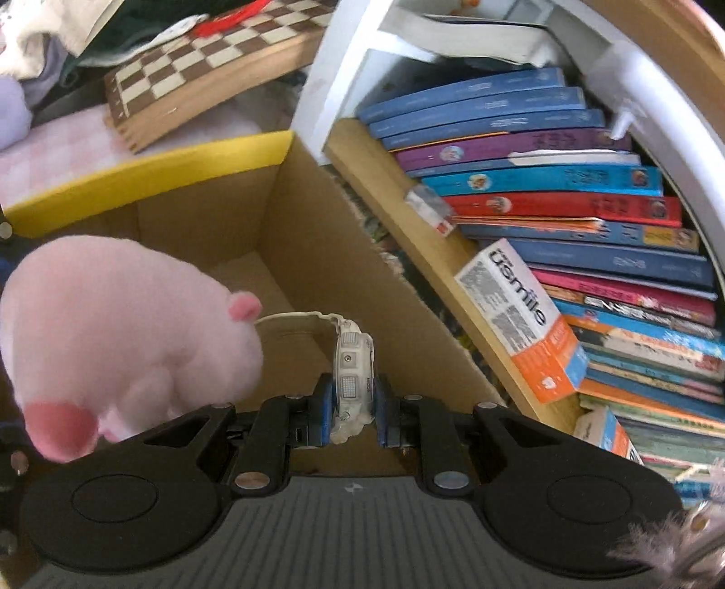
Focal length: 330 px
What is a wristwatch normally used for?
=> Telling the time.
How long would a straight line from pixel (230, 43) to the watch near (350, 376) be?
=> approximately 13.7 inches
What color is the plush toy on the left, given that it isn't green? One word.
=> Pink
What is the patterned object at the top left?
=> It is a brown and white checkered board, like a chessboard.
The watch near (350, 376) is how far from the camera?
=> approximately 5.0 inches
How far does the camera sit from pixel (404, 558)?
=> approximately 1.5 inches
